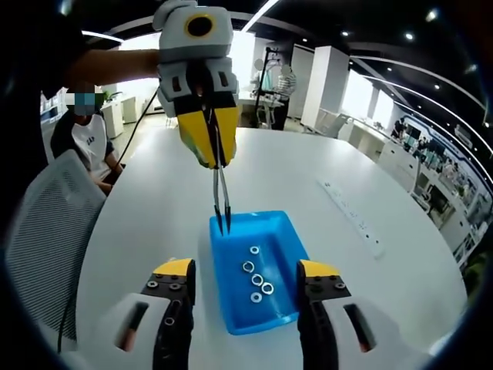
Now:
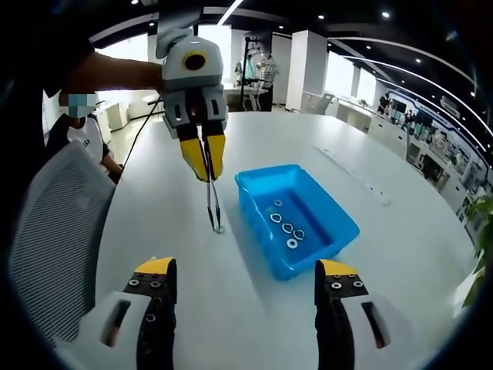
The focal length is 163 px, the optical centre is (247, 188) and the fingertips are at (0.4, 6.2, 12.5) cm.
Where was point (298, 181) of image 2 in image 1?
[281, 228]
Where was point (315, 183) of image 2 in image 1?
[295, 234]
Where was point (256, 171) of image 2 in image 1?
[238, 216]
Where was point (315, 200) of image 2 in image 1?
[293, 255]
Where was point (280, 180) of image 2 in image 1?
[262, 225]
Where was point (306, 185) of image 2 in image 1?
[287, 234]
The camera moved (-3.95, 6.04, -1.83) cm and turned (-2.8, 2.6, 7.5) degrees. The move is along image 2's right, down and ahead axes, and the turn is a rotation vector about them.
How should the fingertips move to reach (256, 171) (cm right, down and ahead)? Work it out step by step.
Same point in image 1: (238, 216)
Lens distortion: small
Corrected for the turn = (238, 216) rotated by (2.8, -2.6, -7.5) degrees = (234, 209)
Shift in y = 209 - 171 = 38 px
Pixels from centre = 209 - 188 = 21 px
Depth = (focal length * move down - pixels from centre * move ahead) / shift = (163 * 6.04 - 21 * (-1.83)) / 38 = (984.52 - (-38.43)) / 38 = 1022.95 / 38 = 26.9 cm
Right of the camera = (x - centre x) * depth / focal length = (256 - 247) * 26.9 / 163 = 1.5 cm
Down from the camera = (y - centre y) * depth / focal length = (171 - 188) * 26.9 / 163 = -2.8 cm
Offset = (right, down, depth) - fingertips = (1.5, -2.8, 26.9) - (0.4, 6.2, 12.5) = (1.1, -9.0, 14.4) cm
Would closing now pinch that exact spot? no
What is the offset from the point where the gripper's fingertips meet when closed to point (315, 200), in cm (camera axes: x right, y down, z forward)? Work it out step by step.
Same point in image 1: (293, 255)
Lens distortion: too large to triangulate
Depth ~ 24.9 cm
Right of the camera ~ 11.0 cm
Down from the camera ~ 1.9 cm
Offset = (right, down, depth) - fingertips = (11.0, 1.9, 24.9) - (0.4, 6.2, 12.5) = (10.6, -4.3, 12.4) cm
Would closing now pinch that exact spot? no
